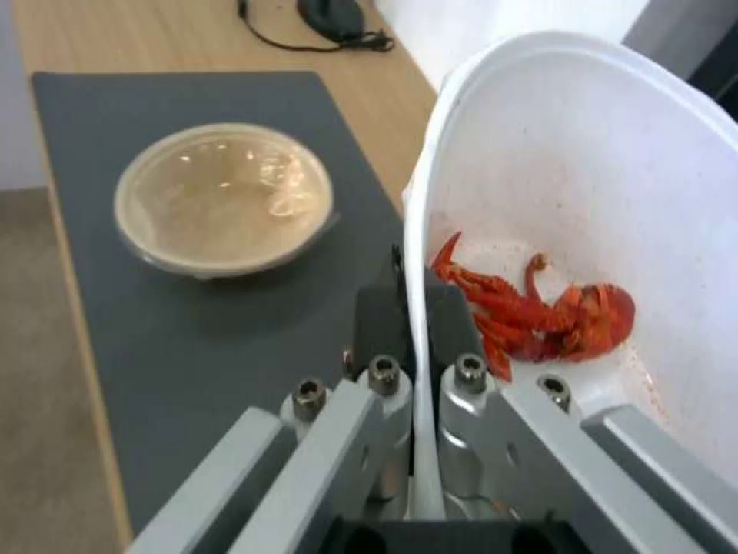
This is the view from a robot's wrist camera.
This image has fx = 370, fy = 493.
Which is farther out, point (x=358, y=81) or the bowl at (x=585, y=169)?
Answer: point (x=358, y=81)
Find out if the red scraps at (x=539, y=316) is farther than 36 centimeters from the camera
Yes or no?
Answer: no
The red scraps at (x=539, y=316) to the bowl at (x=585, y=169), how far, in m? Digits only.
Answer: 0.065
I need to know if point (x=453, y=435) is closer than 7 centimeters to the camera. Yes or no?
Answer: no
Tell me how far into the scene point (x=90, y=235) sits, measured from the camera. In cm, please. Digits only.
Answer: 38.6
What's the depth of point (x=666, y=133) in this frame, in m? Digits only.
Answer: 0.178
